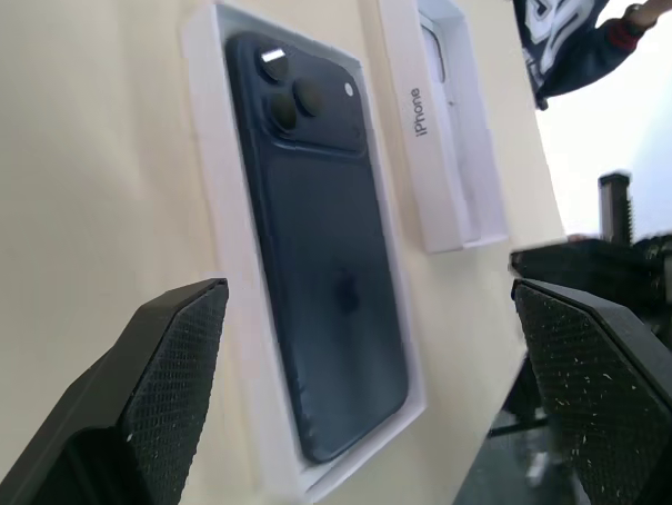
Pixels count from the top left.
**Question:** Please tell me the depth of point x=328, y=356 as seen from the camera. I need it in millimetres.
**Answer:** 161 millimeters

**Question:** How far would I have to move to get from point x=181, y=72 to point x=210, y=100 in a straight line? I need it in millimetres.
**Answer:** 20 millimeters

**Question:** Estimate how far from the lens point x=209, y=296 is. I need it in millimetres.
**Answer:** 93 millimeters

